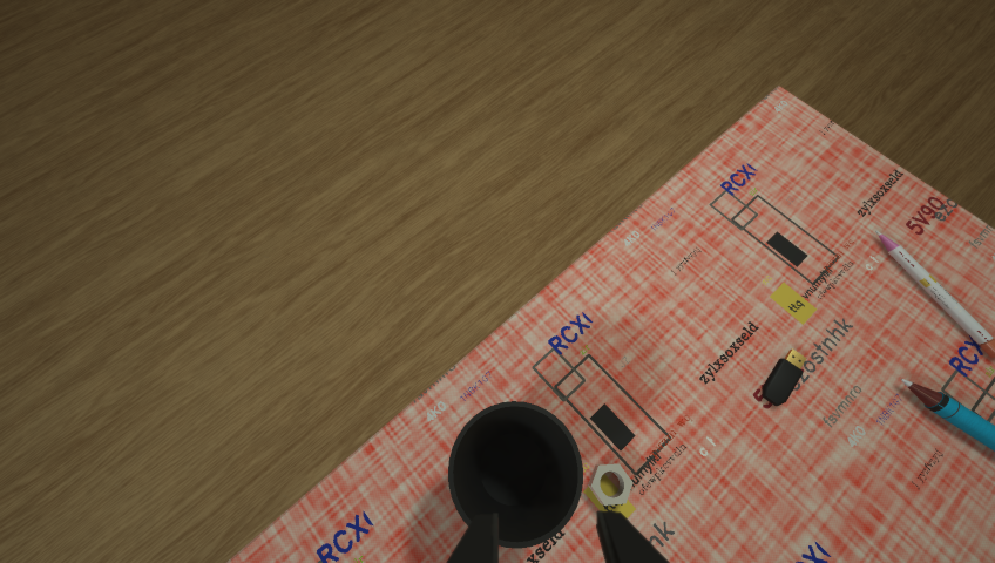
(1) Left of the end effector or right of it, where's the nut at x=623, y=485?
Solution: Right
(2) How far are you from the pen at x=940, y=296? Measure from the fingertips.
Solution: 44.0cm
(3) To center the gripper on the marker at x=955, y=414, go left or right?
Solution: Right
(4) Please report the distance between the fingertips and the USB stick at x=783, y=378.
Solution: 31.7cm
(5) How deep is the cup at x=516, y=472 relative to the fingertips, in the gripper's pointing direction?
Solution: 18.9cm
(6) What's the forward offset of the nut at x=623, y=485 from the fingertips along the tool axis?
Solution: 17.7cm
